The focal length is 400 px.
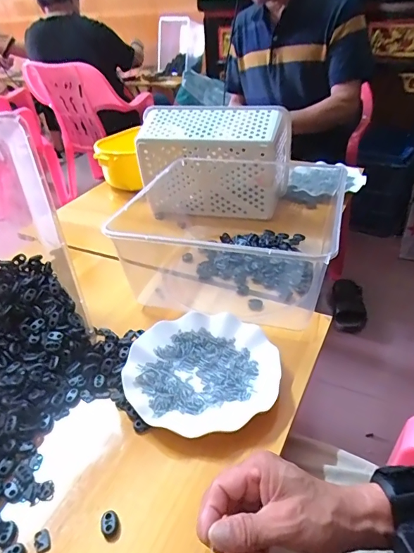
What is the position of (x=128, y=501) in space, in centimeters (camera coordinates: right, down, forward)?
(-7.4, 21.2, 38.3)

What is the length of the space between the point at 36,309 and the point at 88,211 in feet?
1.43

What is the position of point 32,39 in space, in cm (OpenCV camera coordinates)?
(-81.3, -110.5, 188.8)

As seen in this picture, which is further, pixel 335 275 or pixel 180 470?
pixel 335 275

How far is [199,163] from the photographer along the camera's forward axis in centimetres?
77.3

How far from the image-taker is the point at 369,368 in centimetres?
116.5

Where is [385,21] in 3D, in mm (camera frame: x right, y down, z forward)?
(661, -943, 1500)

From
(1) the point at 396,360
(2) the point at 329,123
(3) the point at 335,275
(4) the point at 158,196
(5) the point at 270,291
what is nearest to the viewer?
(5) the point at 270,291

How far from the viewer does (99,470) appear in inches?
16.11

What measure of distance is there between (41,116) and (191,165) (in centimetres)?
214.5

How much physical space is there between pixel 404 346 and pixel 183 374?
0.96 m

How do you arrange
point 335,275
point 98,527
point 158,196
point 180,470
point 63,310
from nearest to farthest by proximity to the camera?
point 98,527
point 180,470
point 63,310
point 158,196
point 335,275

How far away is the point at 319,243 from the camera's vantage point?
28.59 inches

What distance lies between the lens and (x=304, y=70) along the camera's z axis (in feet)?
3.92

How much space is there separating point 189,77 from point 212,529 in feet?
5.59

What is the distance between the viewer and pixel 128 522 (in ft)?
1.21

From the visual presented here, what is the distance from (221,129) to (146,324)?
15.20 inches

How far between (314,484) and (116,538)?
0.601 ft

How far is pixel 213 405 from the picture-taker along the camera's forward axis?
1.501 feet

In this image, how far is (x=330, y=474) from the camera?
450 millimetres

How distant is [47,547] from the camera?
1.162 ft

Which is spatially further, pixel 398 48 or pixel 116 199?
pixel 398 48

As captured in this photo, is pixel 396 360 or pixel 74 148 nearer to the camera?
pixel 396 360
